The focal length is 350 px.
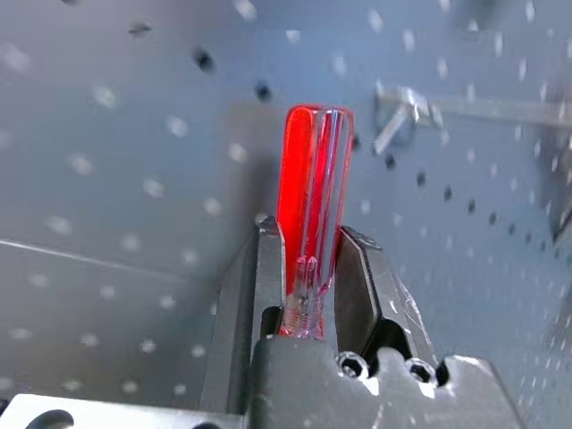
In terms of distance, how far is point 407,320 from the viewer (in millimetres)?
81

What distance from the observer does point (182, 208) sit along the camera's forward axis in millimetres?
143

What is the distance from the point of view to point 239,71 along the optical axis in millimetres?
140

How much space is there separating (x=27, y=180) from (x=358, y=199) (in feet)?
0.456

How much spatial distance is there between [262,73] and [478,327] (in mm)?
236

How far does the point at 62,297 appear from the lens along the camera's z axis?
5.41 inches

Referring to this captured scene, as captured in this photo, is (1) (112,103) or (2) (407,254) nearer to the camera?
(1) (112,103)

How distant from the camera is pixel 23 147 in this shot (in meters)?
0.117

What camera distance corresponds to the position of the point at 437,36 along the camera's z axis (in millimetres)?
173

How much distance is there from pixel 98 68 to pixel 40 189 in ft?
0.154

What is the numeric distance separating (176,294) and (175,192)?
0.153ft

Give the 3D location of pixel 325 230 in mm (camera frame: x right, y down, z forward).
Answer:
(14, 4, 118)

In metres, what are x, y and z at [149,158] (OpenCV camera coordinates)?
(-0.050, -0.022, 0.133)

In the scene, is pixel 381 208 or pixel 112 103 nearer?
pixel 112 103

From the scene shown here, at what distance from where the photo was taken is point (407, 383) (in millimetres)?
60

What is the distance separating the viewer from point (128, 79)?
125 mm

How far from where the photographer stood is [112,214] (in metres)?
0.134

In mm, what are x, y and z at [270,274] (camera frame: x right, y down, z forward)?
(-3, 15, 90)

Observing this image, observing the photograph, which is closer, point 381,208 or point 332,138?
point 332,138

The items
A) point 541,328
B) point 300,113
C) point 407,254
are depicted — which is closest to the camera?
point 300,113

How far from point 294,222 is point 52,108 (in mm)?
89

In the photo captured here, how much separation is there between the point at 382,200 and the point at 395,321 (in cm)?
11.4

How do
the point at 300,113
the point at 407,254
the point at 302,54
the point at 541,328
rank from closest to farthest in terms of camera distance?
the point at 300,113, the point at 302,54, the point at 407,254, the point at 541,328
